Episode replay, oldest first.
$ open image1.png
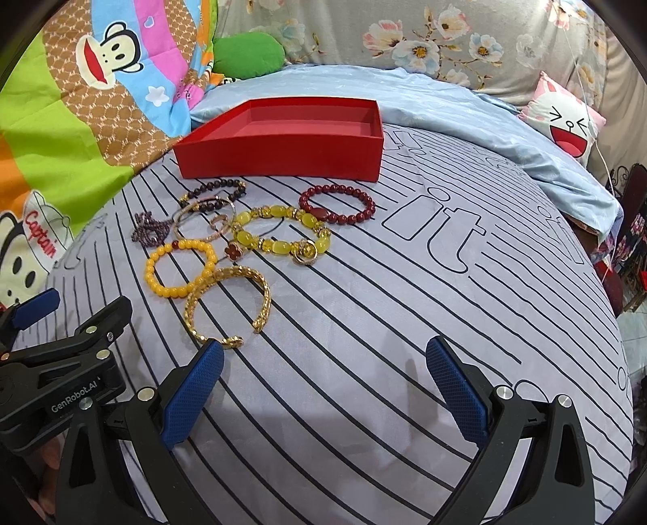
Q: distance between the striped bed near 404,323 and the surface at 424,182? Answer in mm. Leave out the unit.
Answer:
185
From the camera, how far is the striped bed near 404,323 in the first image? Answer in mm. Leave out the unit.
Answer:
146
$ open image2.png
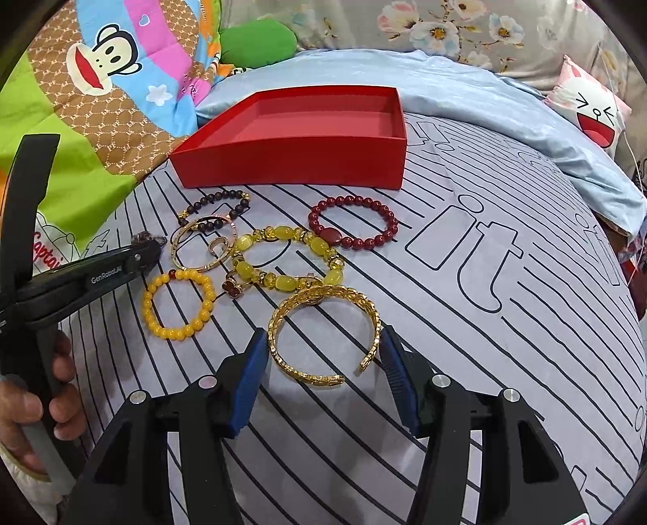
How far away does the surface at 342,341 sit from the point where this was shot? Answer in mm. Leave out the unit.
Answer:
136
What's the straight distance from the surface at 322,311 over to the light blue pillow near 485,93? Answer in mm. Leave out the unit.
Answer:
678
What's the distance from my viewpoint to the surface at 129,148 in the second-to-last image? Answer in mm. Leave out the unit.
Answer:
309
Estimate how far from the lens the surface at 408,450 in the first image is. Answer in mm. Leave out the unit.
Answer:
97
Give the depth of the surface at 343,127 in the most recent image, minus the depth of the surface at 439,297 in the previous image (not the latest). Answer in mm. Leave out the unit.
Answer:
153
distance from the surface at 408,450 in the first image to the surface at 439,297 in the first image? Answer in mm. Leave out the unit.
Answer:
101
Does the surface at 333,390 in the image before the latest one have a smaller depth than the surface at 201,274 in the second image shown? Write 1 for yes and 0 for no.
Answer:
1
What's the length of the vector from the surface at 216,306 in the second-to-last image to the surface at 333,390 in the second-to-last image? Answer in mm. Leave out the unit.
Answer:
92
